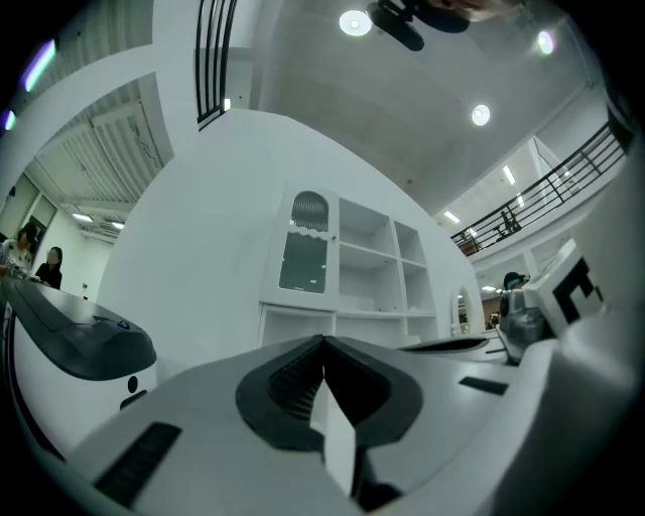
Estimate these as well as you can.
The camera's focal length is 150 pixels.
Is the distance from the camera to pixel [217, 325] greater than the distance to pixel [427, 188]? nope
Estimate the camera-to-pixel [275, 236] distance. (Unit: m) 0.602
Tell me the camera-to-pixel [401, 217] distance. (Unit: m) 1.457
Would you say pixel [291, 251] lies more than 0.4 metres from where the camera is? yep
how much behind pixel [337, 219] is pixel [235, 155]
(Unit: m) 0.308
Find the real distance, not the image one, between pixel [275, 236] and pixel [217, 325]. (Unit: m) 0.513
